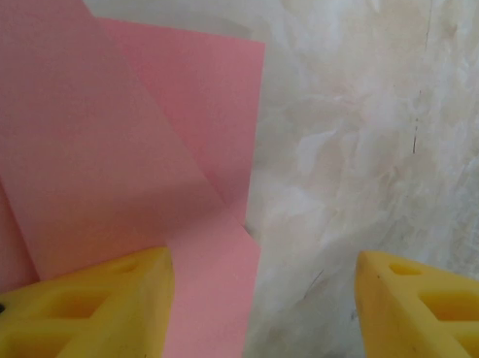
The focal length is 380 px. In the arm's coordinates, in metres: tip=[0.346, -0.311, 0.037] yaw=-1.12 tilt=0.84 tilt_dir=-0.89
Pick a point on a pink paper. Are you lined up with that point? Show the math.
Pink paper: at (103, 182)
Where the gripper would land if lowered vertically: (214, 238)
Error right in the picture ≈ -0.028 m
Error up in the picture ≈ 0.025 m
Picture right, in the arm's axes = (cos(yaw), sin(yaw)) = (cos(-1.12), sin(-1.12)) = (0.436, -0.900)
Picture up, in the arm's axes = (-sin(yaw), cos(yaw)) = (0.900, 0.436)
Move = error right × picture right + error up × picture up = -0.028 × (0.436, -0.900) + 0.025 × (0.900, 0.436) = (0.010, 0.036) m
New position = tip + move = (0.346, -0.311) + (0.010, 0.036) = (0.356, -0.275) m
Length of the move = √(0.010² + 0.036²) = 0.037 m
Lined up (within 0.02 m)? 0.037 ≥ 0.02, so no
